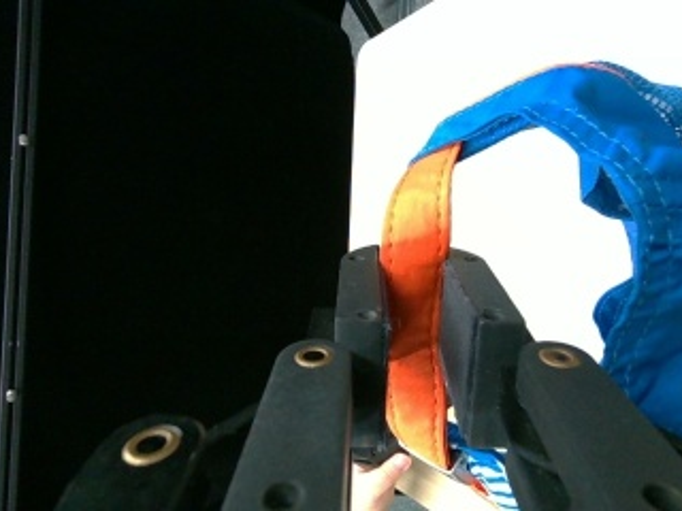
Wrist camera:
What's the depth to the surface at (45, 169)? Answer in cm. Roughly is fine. About 101 cm
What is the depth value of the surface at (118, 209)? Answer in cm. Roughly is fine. About 108 cm
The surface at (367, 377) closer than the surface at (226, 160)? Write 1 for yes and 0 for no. 1
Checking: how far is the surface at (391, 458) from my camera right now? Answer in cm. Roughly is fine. About 45 cm
